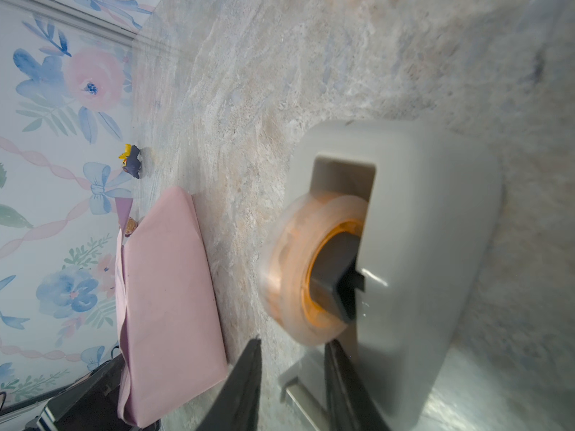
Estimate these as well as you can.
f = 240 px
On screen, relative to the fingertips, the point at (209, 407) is lower.
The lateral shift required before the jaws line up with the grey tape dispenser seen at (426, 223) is 31mm right.
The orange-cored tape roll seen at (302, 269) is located 42mm from the end effector's fingertips.
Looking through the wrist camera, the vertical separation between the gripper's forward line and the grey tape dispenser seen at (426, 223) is 60mm up.
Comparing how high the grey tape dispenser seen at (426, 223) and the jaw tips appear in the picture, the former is higher.
